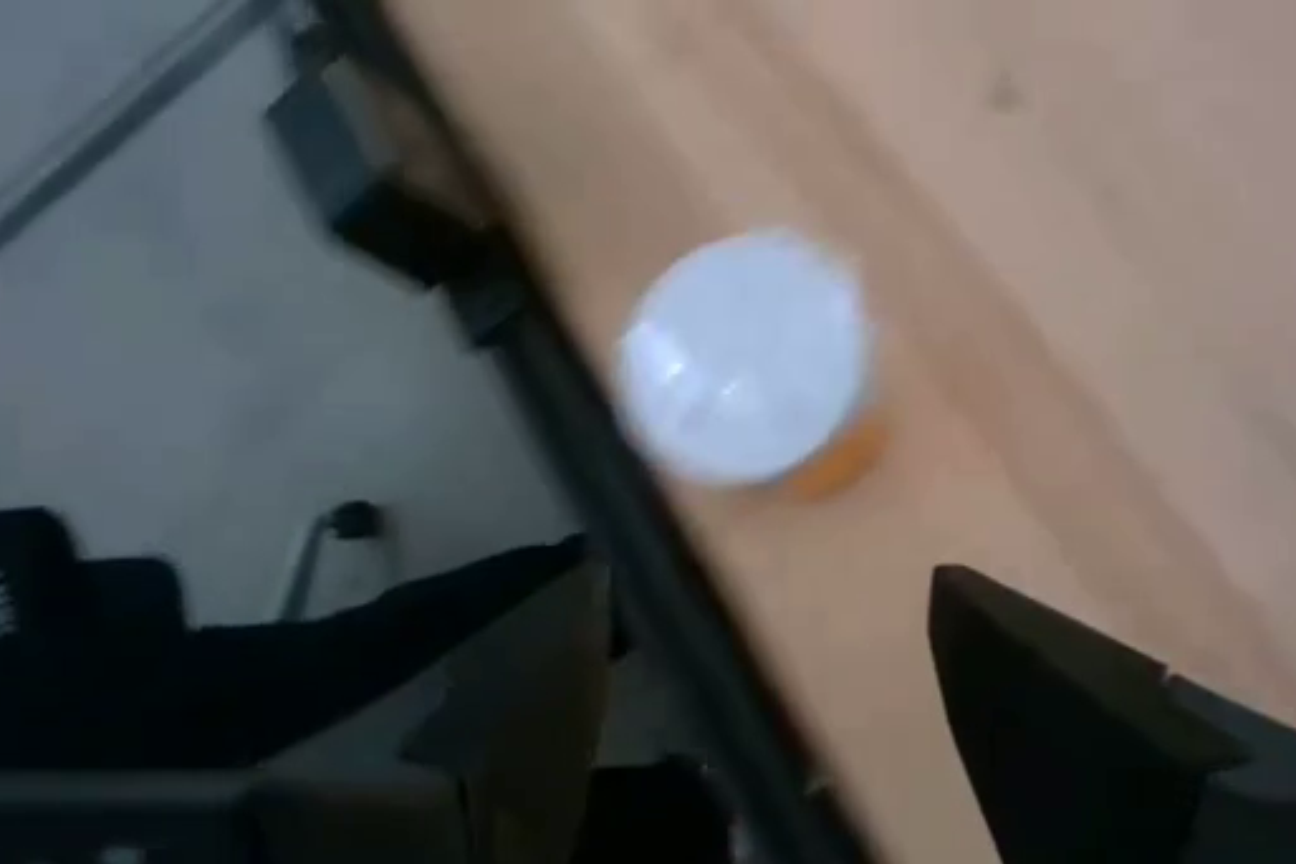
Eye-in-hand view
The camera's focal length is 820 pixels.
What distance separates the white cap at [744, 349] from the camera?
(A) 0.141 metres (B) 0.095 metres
(A)
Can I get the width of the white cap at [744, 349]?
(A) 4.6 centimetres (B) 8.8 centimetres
(A)
